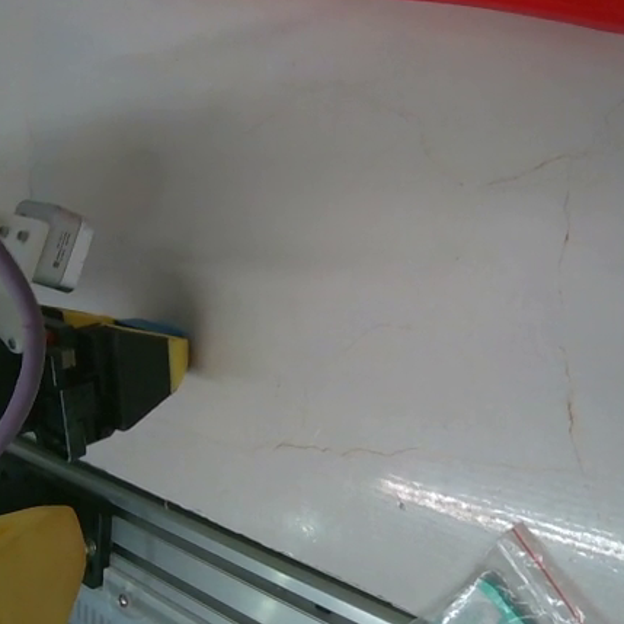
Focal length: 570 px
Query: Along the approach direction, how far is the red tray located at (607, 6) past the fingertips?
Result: I'd say 16.9 cm.
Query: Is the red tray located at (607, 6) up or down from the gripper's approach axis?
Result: It's up.
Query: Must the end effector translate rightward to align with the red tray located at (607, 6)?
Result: yes
